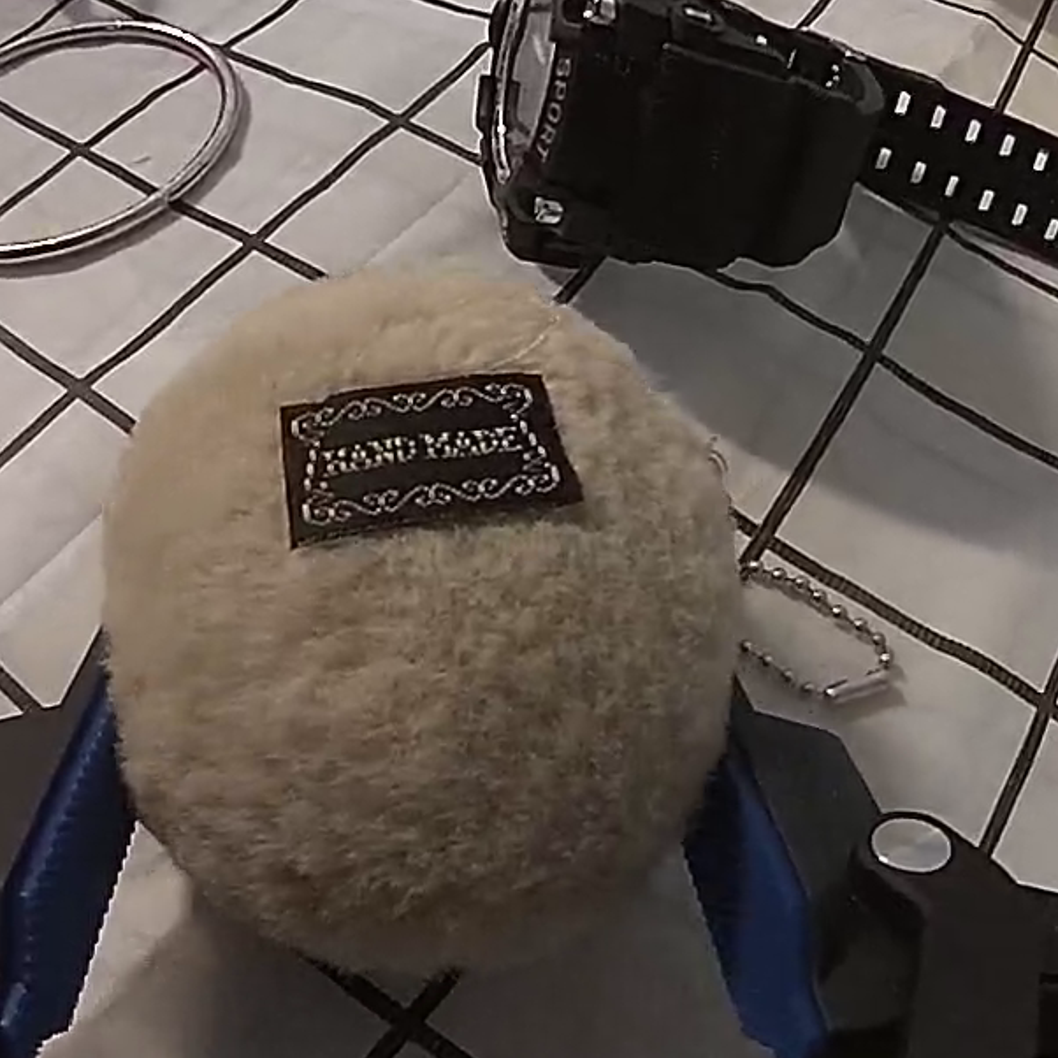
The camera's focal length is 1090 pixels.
Which is nearer in depth, the beige fluffy ball at column 398, row 589 or the black sport watch at column 644, row 99?
the beige fluffy ball
Let's figure out how wide the beige fluffy ball at column 398, row 589 is.
My estimate is 5.7cm.
The black sport watch at column 644, row 99 from the beige fluffy ball at column 398, row 589, distance?
Estimated: 7.8cm.
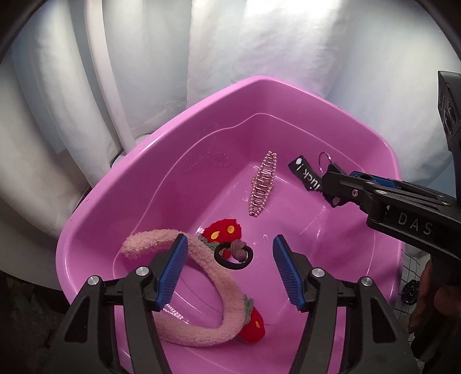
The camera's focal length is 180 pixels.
Which is nearer in depth, the pink plastic tub at column 161, row 138 or the pearl hair clip at column 263, row 184?
the pink plastic tub
Let's figure out how wide the pearl hair clip at column 263, row 184 is.
My estimate is 3.9cm.
The pearl hair clip at column 263, row 184 from the pink plastic tub at column 161, row 138, distance?
Estimated: 20.5cm.
